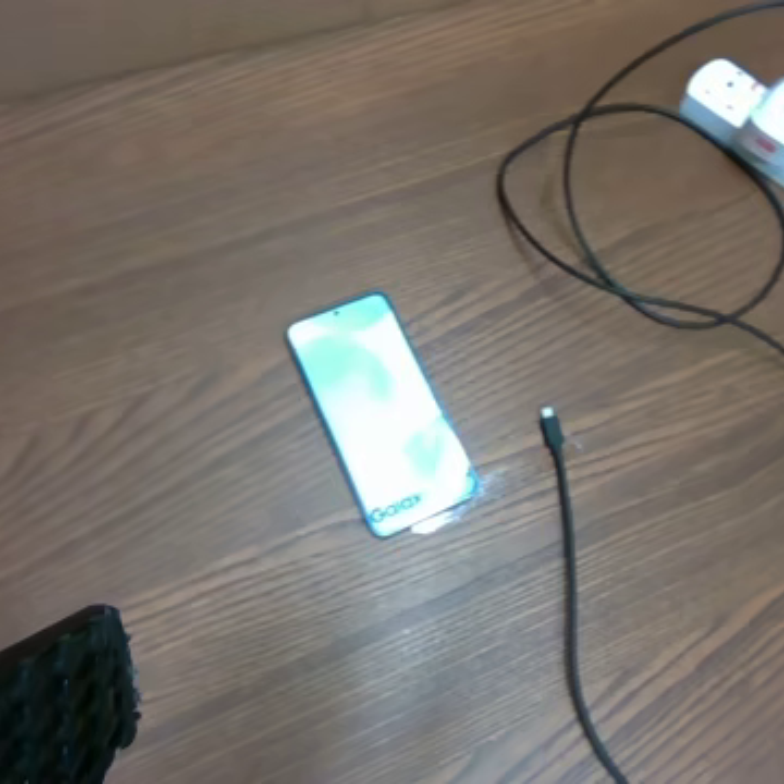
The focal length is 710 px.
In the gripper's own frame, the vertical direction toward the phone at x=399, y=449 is down.
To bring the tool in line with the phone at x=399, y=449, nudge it left.
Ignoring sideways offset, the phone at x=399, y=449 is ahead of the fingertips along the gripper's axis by 33.0 centimeters.
